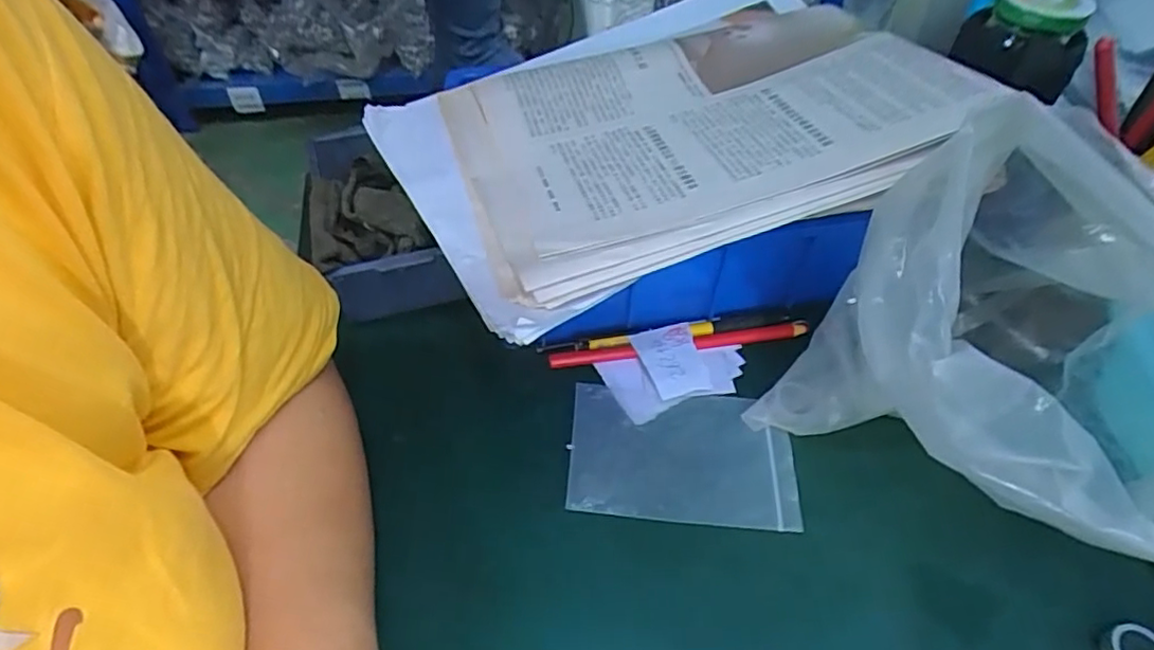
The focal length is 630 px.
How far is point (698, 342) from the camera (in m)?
0.398
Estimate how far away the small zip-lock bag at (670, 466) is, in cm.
35.4
